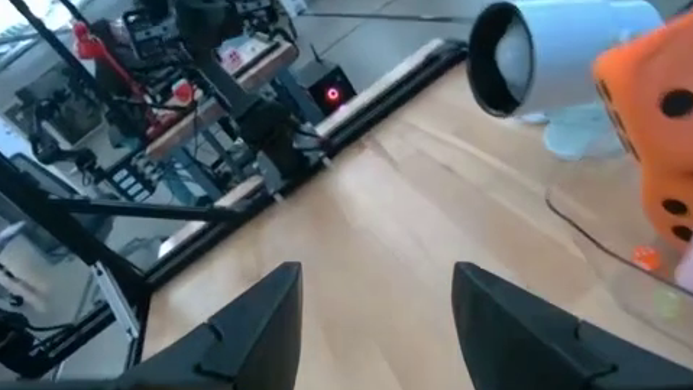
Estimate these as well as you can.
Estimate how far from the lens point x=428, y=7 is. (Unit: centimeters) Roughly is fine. 422 cm
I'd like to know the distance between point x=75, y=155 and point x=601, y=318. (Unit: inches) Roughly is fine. 87 in
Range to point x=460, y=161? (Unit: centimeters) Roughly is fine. 62 cm
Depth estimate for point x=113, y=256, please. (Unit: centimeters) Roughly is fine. 83 cm
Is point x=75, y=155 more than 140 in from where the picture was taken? no
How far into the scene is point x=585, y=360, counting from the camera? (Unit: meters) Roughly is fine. 0.06 m
